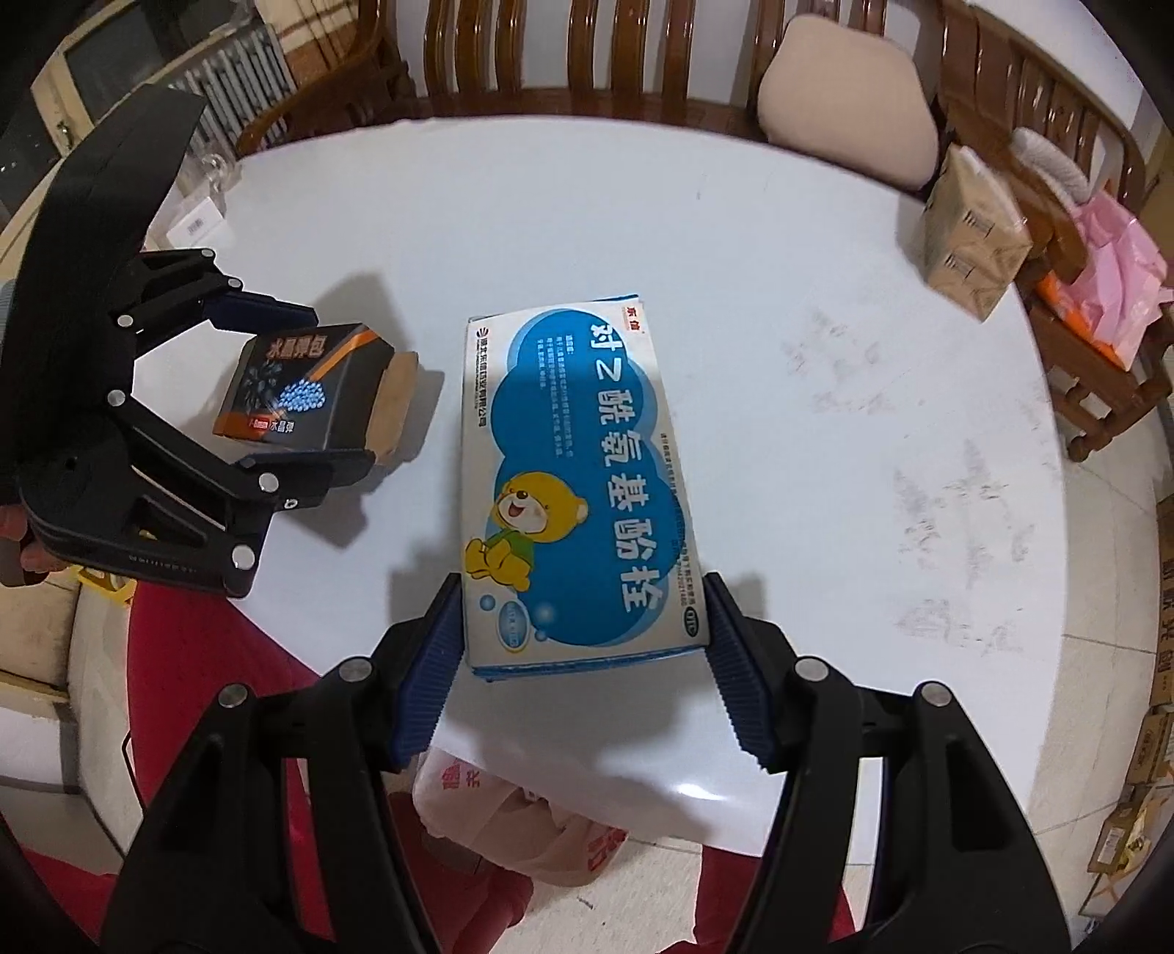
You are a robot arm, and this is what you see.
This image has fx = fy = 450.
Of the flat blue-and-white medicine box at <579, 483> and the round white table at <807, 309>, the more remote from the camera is the round white table.
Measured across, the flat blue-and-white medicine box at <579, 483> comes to 5.8 cm.
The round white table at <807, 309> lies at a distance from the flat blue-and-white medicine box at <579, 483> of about 18.1 cm.
